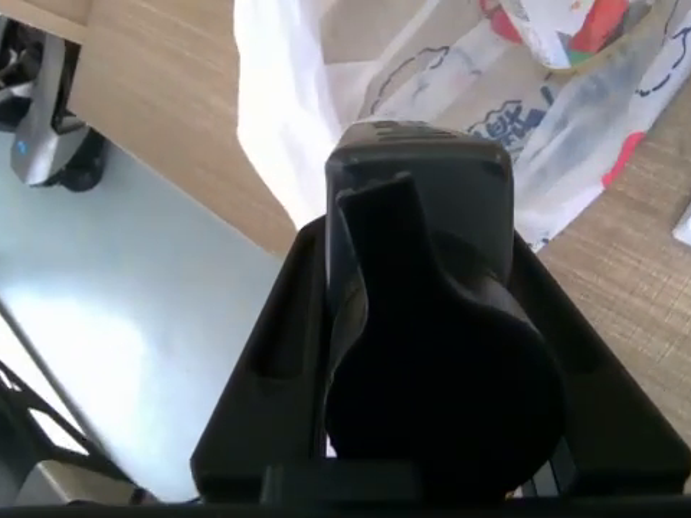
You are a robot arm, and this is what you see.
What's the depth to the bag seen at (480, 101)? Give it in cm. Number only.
27.2
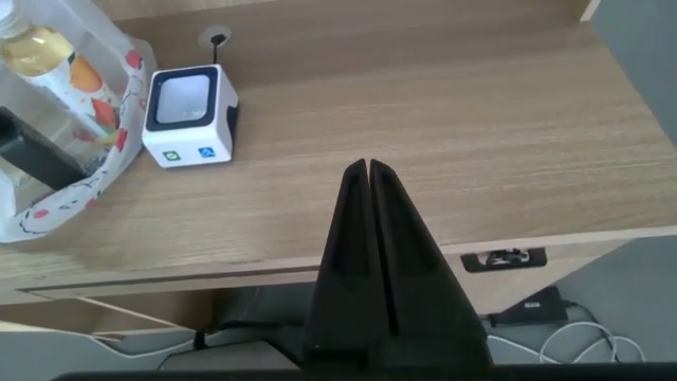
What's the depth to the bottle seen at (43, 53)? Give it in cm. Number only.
37.2
